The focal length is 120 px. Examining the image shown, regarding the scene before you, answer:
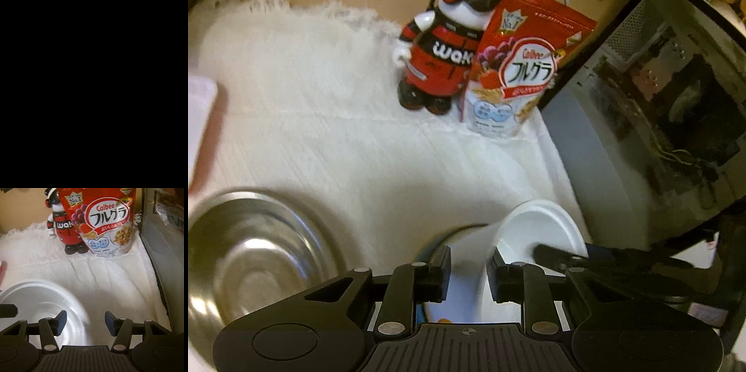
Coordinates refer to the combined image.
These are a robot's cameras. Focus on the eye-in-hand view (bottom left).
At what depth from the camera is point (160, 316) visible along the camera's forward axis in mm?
198

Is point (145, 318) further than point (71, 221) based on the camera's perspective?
No

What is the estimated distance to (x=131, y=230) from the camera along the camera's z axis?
1.089ft

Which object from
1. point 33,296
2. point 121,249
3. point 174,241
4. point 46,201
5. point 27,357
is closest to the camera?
point 27,357

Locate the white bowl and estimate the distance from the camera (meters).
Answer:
(36,299), 0.145 meters

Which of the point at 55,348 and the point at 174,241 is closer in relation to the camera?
the point at 55,348

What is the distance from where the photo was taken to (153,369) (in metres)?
0.035

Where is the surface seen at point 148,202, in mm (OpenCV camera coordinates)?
(169, -231, 266)

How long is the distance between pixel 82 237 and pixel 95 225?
53mm

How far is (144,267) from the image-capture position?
31.4 cm

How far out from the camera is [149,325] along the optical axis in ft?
0.248

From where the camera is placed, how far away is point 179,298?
164mm

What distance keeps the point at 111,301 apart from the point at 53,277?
18.8 cm

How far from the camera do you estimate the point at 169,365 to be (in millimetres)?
34

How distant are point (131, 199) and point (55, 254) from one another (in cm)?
31.5

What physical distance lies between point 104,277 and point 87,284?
52mm

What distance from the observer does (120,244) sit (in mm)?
328

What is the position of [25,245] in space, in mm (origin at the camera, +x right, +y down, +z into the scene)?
(-264, -142, 409)
